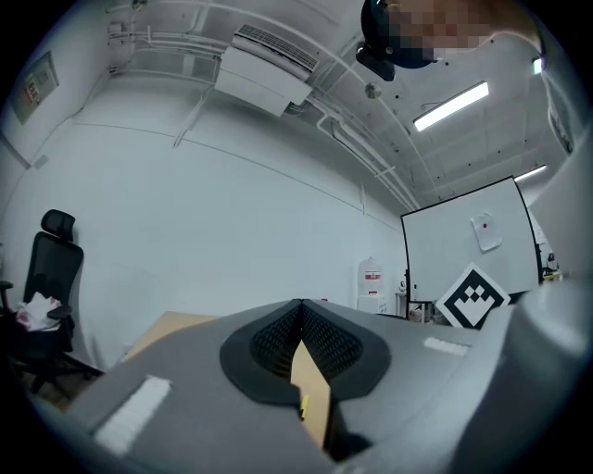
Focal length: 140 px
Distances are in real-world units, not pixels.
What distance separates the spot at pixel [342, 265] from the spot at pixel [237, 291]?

Taking depth into account, the spot at pixel [342, 265] and the spot at pixel [237, 291] are 1.153 metres apart.

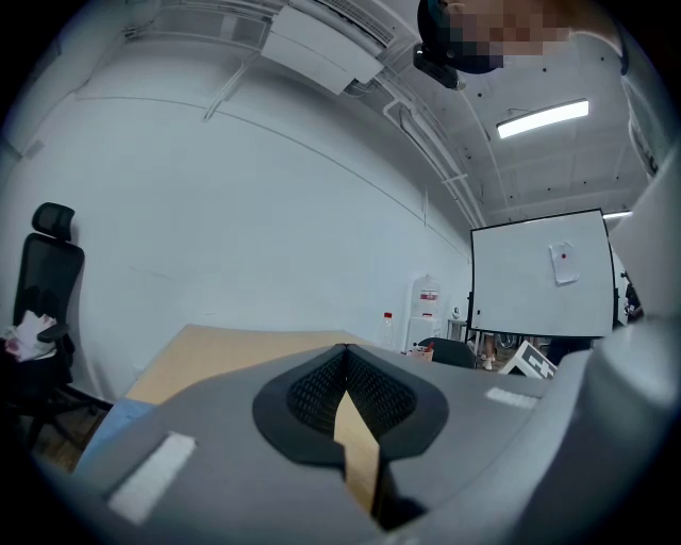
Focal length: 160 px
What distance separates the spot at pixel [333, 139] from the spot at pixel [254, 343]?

Taking depth into account, the spot at pixel [333, 139] and the spot at pixel [254, 343] are 1.600 metres apart.

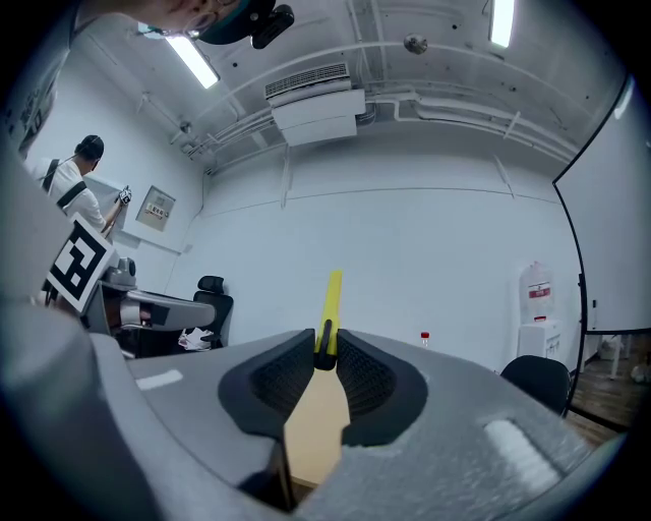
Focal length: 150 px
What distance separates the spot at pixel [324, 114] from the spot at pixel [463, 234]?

Taking depth into account, the spot at pixel [324, 114] and the spot at pixel [463, 234] are 1.664 metres apart.

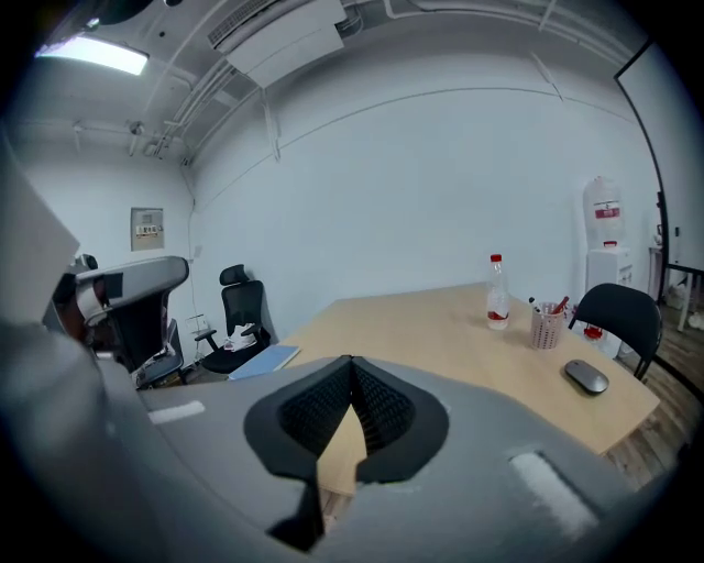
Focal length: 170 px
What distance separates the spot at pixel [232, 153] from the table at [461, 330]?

Taking depth into account, the spot at pixel [232, 153] and the table at [461, 330] are 2.361 metres apart.

